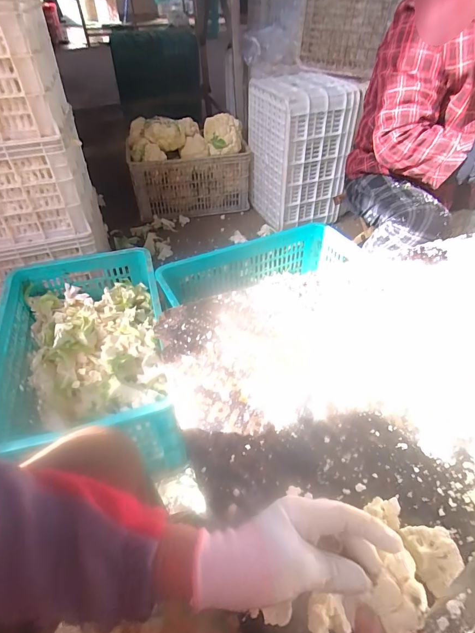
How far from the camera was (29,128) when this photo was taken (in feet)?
2.784

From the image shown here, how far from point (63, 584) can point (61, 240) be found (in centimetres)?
96.7

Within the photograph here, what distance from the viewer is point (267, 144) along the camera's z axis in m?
1.426

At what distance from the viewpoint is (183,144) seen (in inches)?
62.38

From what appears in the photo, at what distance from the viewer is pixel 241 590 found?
25.7 cm

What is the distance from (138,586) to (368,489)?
0.283 metres

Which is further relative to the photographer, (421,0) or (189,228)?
(189,228)

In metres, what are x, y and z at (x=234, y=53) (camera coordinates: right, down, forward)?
(-0.016, -1.322, 1.782)

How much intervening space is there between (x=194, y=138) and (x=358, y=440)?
4.968ft

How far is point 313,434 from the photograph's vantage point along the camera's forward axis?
479mm

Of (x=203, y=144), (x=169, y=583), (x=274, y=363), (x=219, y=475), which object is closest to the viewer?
(x=169, y=583)

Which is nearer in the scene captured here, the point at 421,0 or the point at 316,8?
the point at 421,0

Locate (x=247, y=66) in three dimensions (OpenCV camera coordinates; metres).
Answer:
(0.052, -1.233, 1.750)

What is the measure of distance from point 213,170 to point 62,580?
5.042 ft

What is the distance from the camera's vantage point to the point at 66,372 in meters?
0.851

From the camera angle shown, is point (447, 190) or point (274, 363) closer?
point (274, 363)

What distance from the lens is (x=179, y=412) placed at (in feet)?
1.671

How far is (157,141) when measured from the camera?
1.562m

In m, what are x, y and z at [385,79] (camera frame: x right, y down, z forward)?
(0.363, -0.581, 0.868)

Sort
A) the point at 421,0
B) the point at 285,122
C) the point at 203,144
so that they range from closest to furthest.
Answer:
the point at 421,0
the point at 285,122
the point at 203,144

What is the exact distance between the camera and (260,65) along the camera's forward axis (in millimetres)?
1712

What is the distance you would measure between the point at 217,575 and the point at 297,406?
280mm

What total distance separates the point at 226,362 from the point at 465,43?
2.742ft
